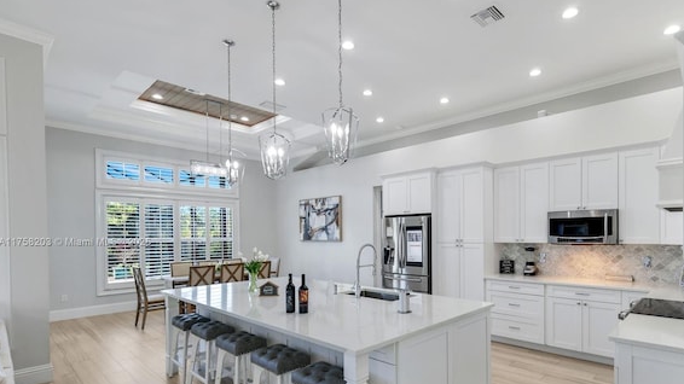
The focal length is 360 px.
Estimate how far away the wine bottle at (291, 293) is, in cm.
256.8
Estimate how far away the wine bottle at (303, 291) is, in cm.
252.5
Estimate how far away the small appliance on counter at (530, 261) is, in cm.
475.8
